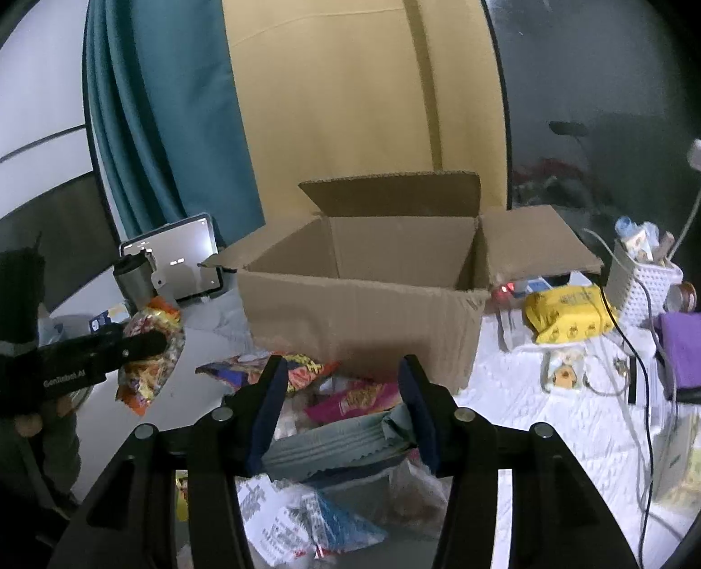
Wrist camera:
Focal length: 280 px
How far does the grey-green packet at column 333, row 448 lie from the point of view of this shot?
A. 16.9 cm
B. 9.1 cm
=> B
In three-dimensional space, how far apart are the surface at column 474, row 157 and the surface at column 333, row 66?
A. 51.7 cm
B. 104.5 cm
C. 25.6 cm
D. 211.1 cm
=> C
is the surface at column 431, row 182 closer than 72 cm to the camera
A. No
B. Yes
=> B
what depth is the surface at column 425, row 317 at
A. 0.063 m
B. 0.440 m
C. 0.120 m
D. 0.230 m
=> D
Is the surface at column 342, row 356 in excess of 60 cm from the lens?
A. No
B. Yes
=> A
